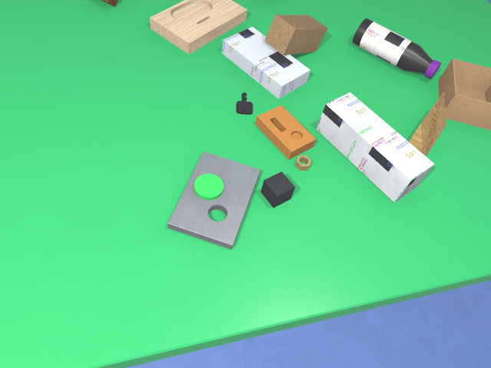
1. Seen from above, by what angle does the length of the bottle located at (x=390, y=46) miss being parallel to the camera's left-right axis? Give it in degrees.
38 degrees
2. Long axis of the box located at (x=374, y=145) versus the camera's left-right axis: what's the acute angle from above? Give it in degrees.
52 degrees
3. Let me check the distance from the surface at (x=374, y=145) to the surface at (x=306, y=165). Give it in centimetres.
9 cm
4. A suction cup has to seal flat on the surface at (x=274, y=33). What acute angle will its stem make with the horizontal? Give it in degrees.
19 degrees
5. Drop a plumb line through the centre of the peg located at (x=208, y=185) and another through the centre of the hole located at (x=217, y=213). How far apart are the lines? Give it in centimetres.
4 cm
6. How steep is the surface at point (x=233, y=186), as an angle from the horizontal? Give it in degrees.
0 degrees
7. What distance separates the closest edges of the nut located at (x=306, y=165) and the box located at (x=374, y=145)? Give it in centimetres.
6 cm
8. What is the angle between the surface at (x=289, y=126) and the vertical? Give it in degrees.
89 degrees
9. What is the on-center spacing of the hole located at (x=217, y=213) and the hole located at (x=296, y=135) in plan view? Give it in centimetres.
17 cm
